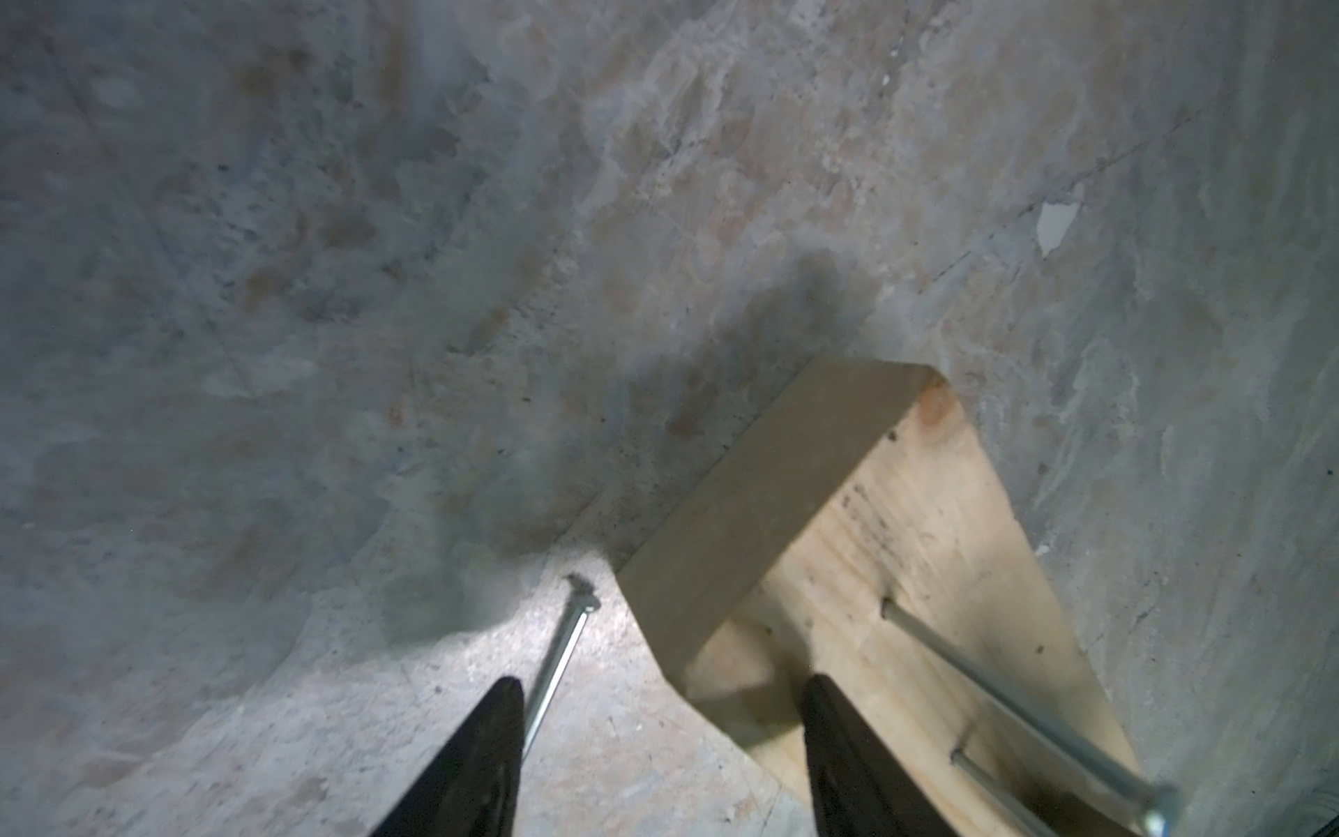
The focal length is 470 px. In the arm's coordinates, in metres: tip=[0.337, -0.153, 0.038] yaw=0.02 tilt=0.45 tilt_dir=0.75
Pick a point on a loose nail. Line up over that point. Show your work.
Loose nail: pixel (554, 662)
Spot straight below the gripper: (623, 614)
Error right in the image: about -0.018 m
Error up in the image: about -0.009 m
Image right, in the arm's axes = (cos(yaw), sin(yaw)) = (cos(0.02), sin(0.02)) = (1.000, 0.020)
Image up, in the arm's axes = (-sin(yaw), cos(yaw)) = (-0.020, 1.000)
Move = error right * image right + error up * image up = -0.018 * (1.000, 0.020) + (-0.009) * (-0.020, 1.000) = (-0.018, -0.009) m
Goal = tip + move = (0.337, -0.153) + (-0.018, -0.009) = (0.319, -0.162) m
Distance to move = sqrt((-0.018)^2 + (-0.009)^2) = 0.02012 m
Lined up already (within 0.02 m)? 0.02012 >= 0.02, so no
